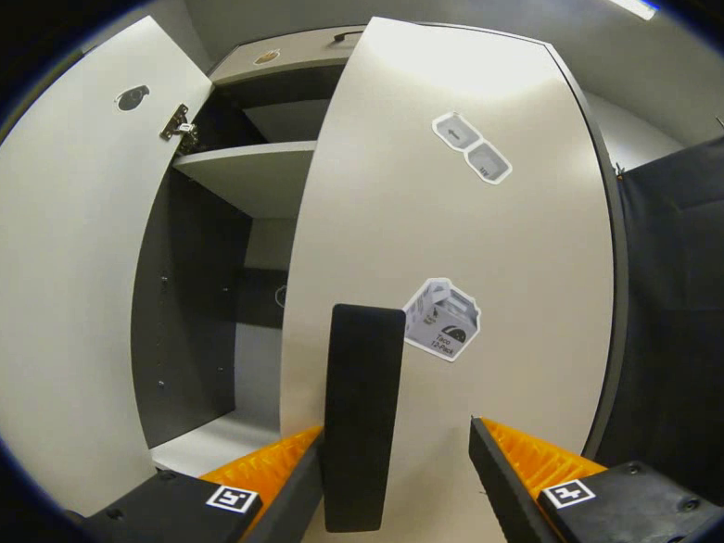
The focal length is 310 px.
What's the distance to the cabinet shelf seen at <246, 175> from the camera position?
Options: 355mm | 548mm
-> 355mm
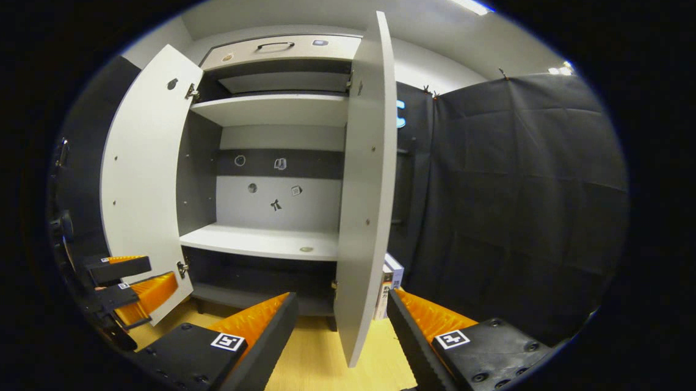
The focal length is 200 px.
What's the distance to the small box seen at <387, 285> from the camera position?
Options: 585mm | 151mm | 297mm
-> 585mm
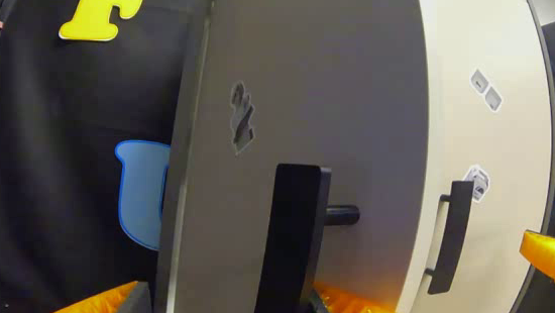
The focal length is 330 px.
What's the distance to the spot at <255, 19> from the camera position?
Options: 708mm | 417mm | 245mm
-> 245mm
